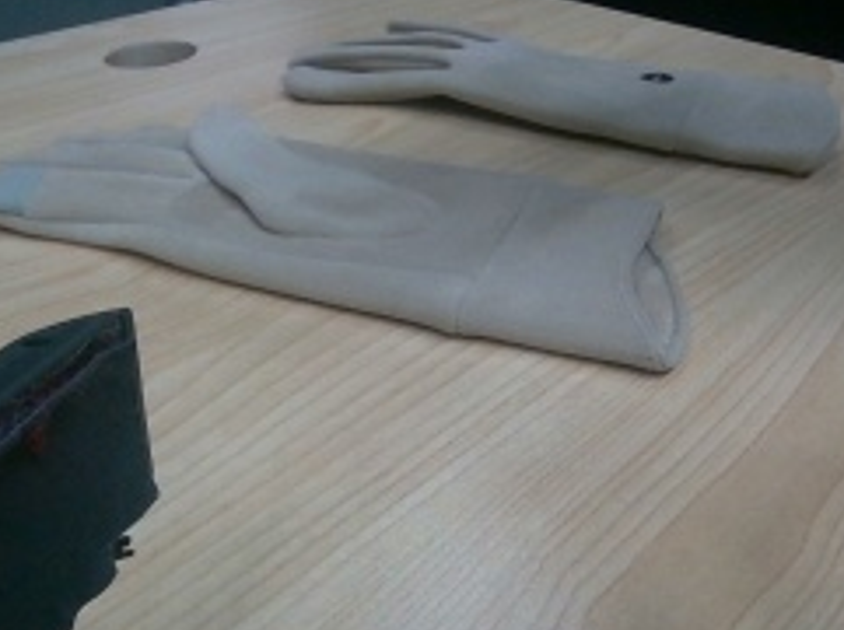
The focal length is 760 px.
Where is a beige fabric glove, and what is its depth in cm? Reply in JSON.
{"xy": [751, 120], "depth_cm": 31.1}
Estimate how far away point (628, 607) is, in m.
0.145
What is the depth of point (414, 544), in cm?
15.7
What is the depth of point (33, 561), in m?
0.068
